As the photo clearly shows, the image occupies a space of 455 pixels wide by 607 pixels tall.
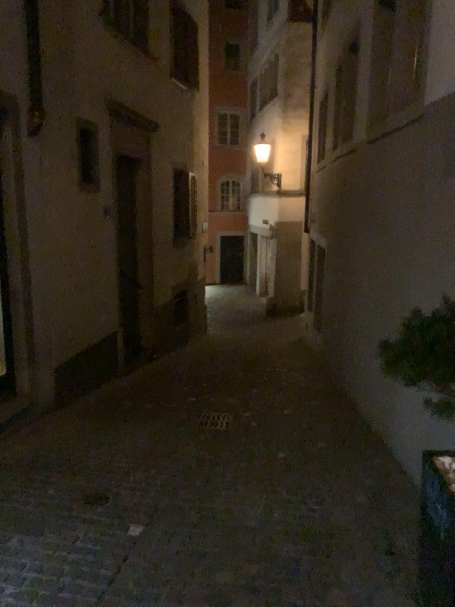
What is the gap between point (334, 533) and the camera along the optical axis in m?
3.04

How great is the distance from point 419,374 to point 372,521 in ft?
5.63

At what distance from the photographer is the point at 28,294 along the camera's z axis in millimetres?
4688

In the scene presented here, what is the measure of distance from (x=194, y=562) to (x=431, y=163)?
10.1 ft

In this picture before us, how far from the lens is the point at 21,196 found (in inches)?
177

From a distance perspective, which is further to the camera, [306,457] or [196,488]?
[306,457]

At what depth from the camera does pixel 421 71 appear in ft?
11.9

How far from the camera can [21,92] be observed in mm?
4305

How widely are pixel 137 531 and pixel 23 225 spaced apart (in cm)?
289

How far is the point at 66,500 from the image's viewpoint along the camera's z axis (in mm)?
3332

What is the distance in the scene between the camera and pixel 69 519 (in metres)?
3.11

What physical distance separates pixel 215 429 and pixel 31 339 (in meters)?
1.98

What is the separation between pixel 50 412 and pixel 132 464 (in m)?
1.45

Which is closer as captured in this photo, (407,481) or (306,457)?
(407,481)

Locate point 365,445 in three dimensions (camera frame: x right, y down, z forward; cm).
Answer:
(126, 136, 455)

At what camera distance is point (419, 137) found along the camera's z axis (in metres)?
3.75

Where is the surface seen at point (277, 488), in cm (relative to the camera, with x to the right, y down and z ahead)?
(37, 140, 365)

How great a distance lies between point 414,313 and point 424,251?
5.85ft

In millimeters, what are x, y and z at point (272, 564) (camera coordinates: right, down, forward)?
(251, 1459, 2723)

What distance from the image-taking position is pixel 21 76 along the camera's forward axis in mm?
4281
